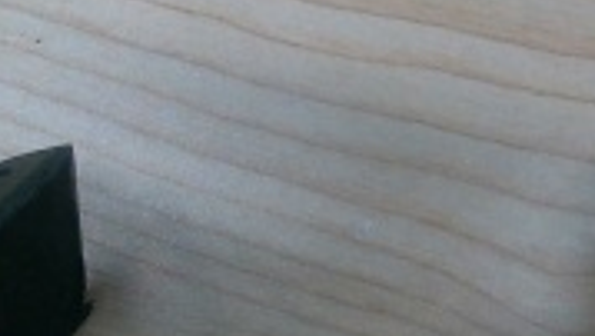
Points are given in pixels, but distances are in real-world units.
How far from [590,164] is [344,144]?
0.038 m

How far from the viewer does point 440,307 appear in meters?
0.100

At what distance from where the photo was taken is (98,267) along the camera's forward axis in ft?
0.339

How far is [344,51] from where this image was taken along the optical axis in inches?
4.72

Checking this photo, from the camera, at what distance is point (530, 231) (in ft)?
0.346

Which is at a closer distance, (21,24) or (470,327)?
(470,327)

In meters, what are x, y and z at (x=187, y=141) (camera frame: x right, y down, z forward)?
(-0.017, -0.004, 0.112)

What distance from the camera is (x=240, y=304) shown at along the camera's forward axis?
0.101 metres

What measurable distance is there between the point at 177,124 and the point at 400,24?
0.041m

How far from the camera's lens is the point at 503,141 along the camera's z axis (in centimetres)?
11.2

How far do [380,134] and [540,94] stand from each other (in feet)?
0.089

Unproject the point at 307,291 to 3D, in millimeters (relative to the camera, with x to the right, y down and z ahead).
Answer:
(1, 17, 102)

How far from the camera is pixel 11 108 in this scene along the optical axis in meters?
0.116

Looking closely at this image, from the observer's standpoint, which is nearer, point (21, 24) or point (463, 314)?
point (463, 314)

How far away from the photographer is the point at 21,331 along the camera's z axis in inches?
2.97

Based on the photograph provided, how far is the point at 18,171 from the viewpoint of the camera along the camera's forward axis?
7.9 centimetres

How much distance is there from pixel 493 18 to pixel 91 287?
3.09 inches

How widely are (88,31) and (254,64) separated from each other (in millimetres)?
29

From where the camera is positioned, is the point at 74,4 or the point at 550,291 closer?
the point at 550,291

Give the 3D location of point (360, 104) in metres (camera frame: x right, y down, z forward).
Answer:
(0.010, -0.010, 0.115)

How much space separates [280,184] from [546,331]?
0.043m
